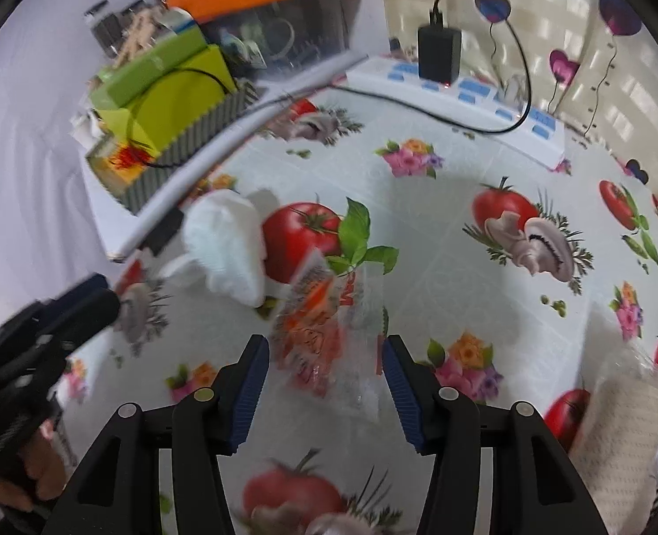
> Distance of pixel (106, 209) from the lens?
283mm
> For this image, is the camera closer to pixel (118, 158) or not, when compared with pixel (177, 91)? Return a boolean.
False
> How much distance lies between pixel (118, 158) and pixel (106, 209), point to point?
98mm
